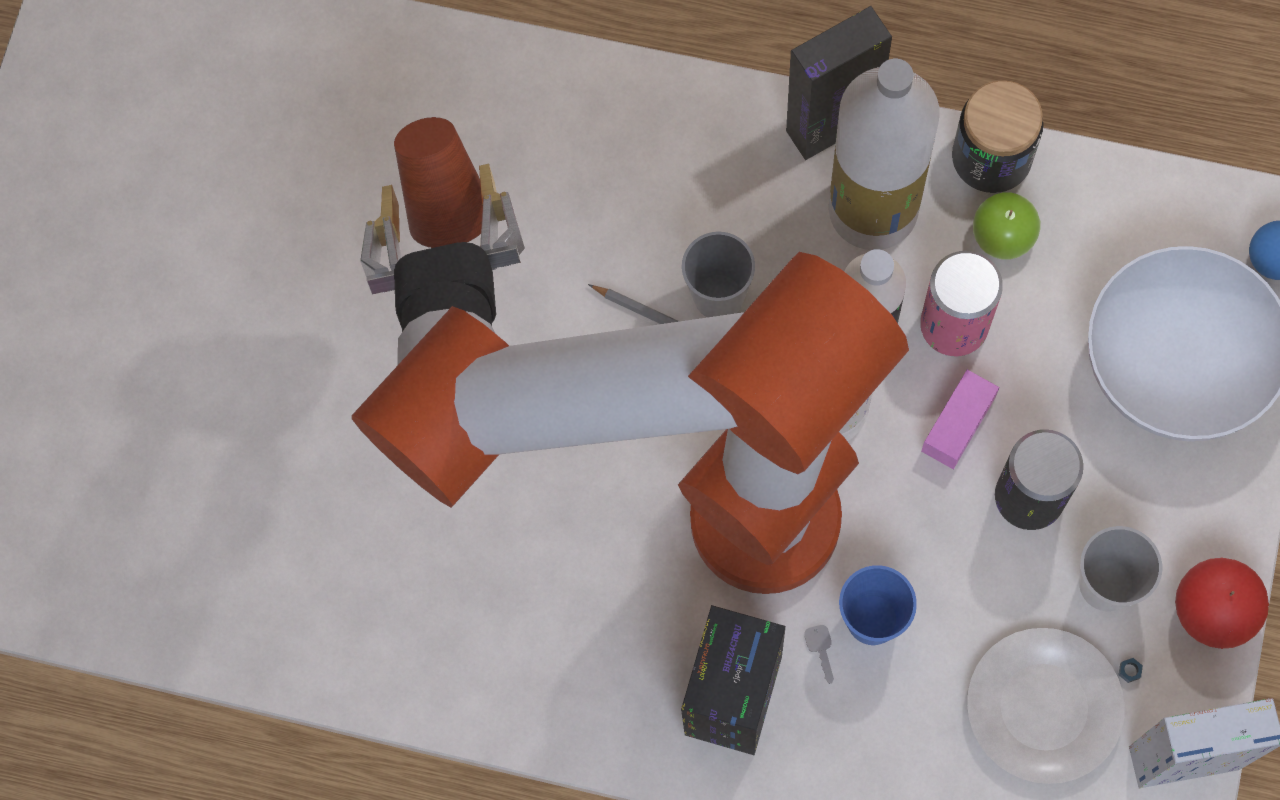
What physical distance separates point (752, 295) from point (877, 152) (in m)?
0.265

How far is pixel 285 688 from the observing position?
2.110 m

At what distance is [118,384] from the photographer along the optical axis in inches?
86.64

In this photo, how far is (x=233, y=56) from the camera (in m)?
2.295

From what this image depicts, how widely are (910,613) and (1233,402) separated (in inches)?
14.94

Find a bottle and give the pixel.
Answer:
(882, 155)

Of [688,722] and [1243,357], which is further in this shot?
[1243,357]

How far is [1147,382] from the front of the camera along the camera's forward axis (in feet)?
7.078

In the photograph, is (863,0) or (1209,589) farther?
(863,0)

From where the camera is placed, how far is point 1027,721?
6.796 ft

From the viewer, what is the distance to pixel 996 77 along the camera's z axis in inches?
125.03

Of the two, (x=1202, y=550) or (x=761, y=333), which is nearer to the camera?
(x=761, y=333)

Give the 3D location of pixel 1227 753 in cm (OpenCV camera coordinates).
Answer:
(48.8, 29.3, 188.4)

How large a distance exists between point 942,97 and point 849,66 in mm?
1124

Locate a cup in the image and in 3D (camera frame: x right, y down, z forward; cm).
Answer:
(718, 272), at (7.6, -12.4, 219.9)

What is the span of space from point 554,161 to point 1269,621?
125.4 cm

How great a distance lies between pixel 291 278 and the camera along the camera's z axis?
2.225 metres

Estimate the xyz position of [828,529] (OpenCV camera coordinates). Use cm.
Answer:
(17.4, 12.0, 209.7)

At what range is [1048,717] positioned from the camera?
2.072 meters
